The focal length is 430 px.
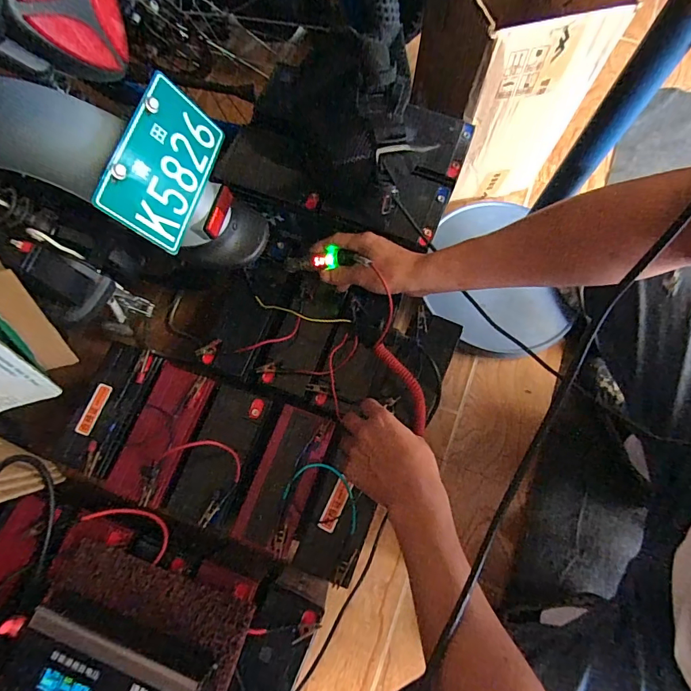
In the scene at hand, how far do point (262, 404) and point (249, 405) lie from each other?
0.064ft

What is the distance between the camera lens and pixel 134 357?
0.601m

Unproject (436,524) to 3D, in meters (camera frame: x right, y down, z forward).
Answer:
(0.082, 0.161, 0.385)

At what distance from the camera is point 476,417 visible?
745 millimetres

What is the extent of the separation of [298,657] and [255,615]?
0.070 metres

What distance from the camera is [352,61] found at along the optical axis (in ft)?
1.519

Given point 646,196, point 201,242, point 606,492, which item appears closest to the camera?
point 646,196

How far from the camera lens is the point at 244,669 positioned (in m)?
0.475

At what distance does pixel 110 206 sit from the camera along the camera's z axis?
40.1 centimetres

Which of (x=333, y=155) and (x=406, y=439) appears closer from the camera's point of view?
(x=406, y=439)

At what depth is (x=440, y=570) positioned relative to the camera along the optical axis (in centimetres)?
36.2

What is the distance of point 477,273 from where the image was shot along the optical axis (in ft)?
1.505

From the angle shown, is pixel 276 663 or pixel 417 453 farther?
pixel 276 663

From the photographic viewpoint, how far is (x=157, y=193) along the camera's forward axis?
43.5 centimetres

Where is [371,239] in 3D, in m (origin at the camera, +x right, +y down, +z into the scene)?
(0.031, -0.128, 0.524)

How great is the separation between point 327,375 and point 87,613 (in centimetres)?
38.5

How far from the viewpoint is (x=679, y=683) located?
0.376 metres

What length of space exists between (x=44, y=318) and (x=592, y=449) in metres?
0.829

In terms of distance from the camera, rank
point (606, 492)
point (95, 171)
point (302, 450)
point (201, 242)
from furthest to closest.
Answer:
point (606, 492), point (302, 450), point (201, 242), point (95, 171)

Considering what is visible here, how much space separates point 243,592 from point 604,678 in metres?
0.371

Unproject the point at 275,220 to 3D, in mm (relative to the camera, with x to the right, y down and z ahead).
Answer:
(-100, -178, 614)

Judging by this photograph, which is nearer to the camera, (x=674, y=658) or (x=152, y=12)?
(x=674, y=658)

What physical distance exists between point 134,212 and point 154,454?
1.009ft
